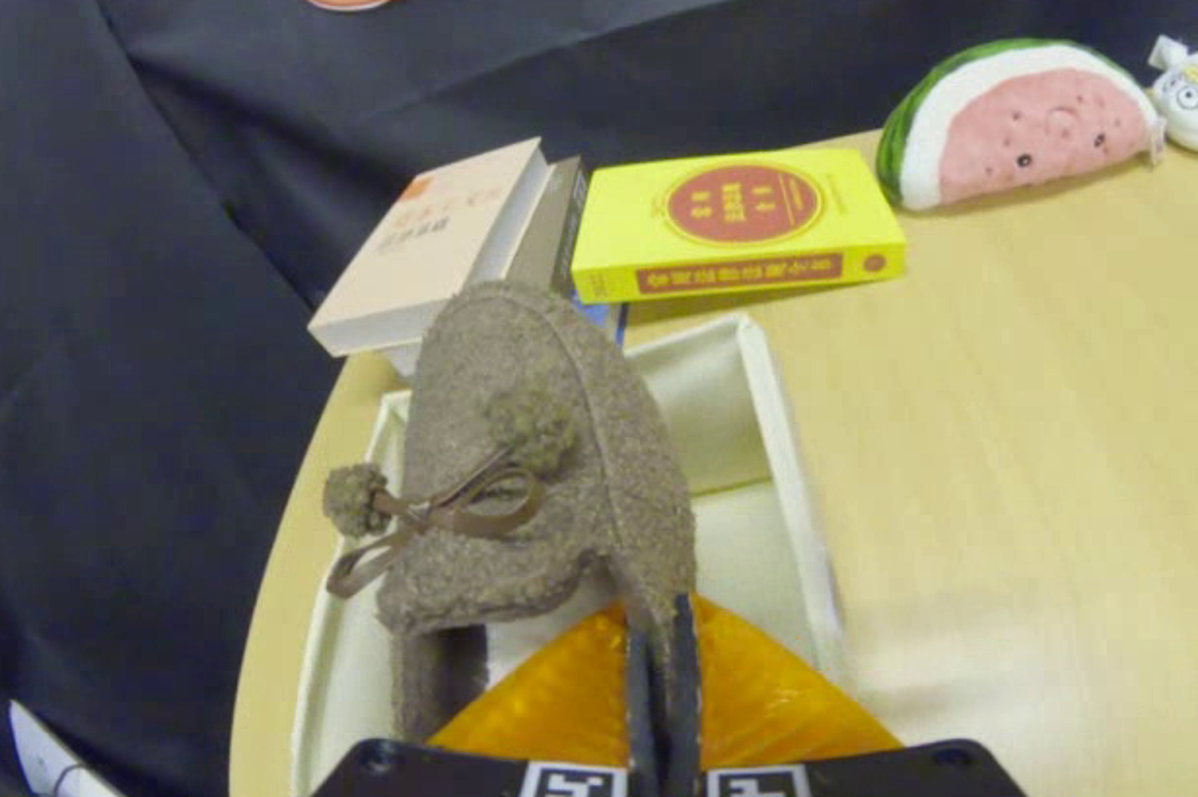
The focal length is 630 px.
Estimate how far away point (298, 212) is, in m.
0.795
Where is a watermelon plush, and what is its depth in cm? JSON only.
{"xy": [1021, 115], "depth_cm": 47.4}
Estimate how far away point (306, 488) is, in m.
0.454
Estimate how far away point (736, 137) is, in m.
0.797
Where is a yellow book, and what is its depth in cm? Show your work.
Pixel: (726, 222)
Edges: (578, 237), (890, 210)
Size in the image = √((890 − 578)² + (237 − 210)²) = 313 px
Real size ≈ 26.5 cm
Distance from the camera = focal length × real size ÷ size in the image = 630 × 26.5 ÷ 313 = 53.3 cm
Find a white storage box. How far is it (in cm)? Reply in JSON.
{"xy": [710, 364], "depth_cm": 25.7}
